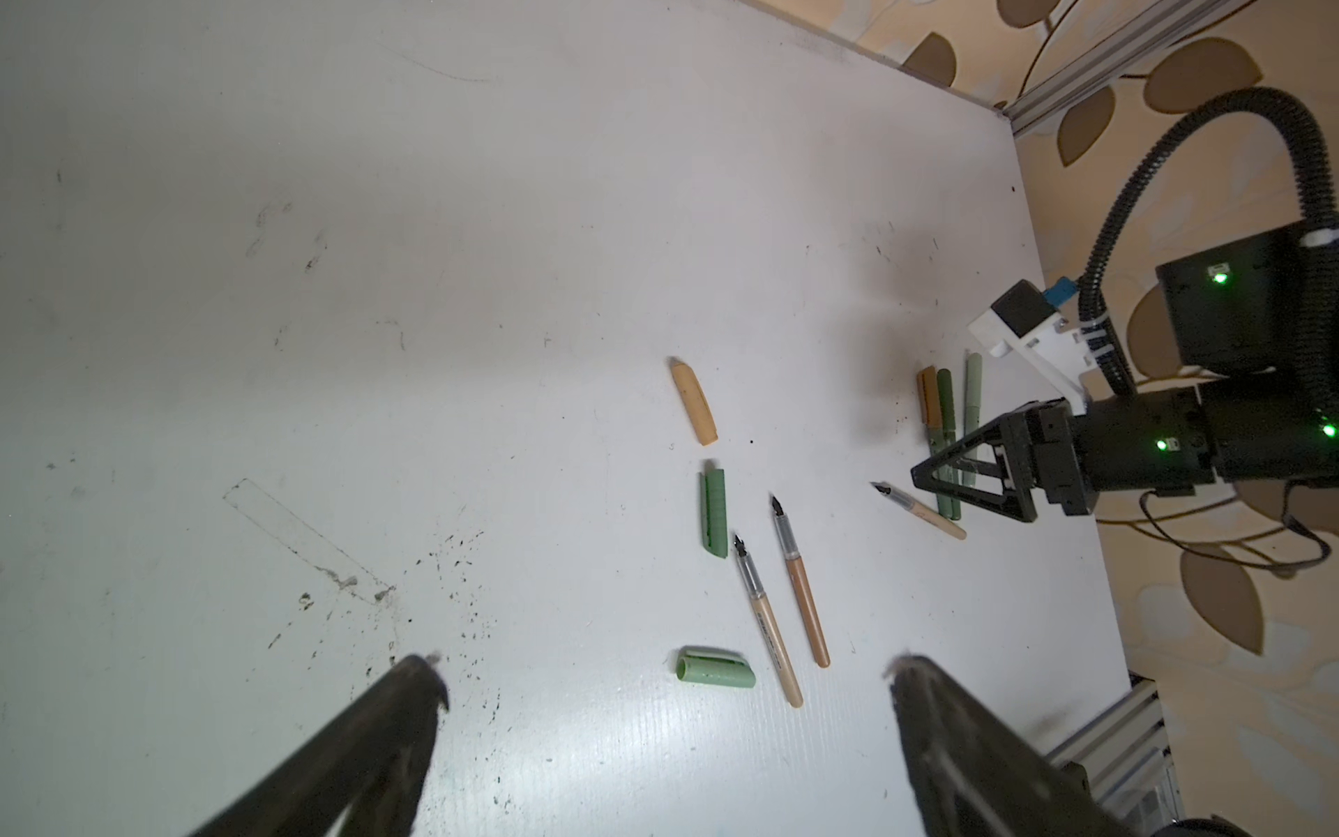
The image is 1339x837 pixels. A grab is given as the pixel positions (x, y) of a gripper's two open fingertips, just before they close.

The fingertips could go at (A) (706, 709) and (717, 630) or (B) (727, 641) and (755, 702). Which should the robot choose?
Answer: A

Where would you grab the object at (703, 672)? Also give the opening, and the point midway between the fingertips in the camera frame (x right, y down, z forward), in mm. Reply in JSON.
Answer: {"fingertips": [[709, 701], [718, 638]], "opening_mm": 37, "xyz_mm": [31, 159, 316]}

